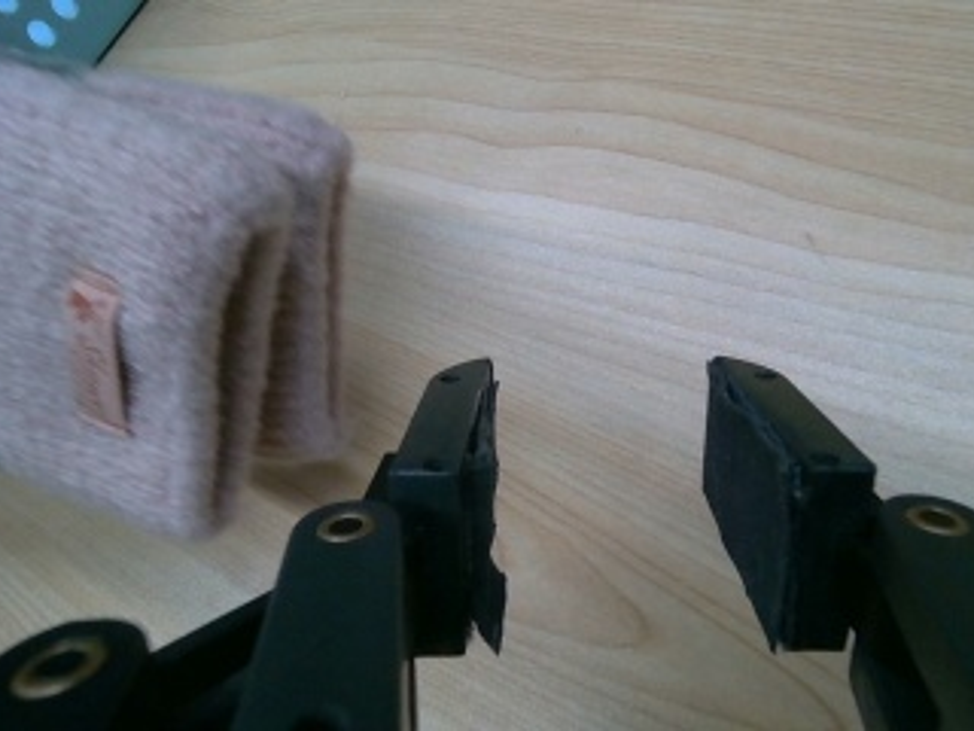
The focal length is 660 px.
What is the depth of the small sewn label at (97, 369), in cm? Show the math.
Real span ≈ 2.8 cm
Endpoints: (92, 272), (100, 424)
Span in the image = √((100 − 92)² + (424 − 272)²) = 152 px
Distance from the camera = focal length × real span ÷ span in the image = 660 × 2.8 ÷ 152 = 12.2 cm
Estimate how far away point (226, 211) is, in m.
0.112
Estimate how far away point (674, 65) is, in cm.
20.0
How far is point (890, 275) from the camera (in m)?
0.159
